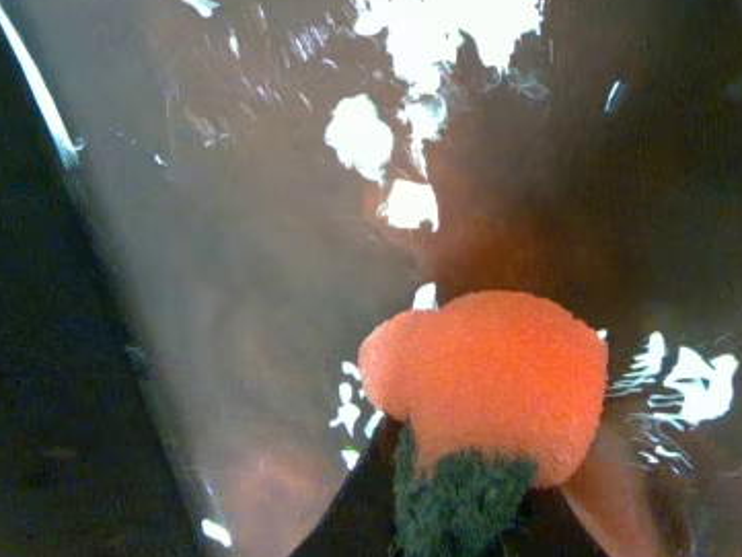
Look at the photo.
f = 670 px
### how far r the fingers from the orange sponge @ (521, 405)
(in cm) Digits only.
2.4

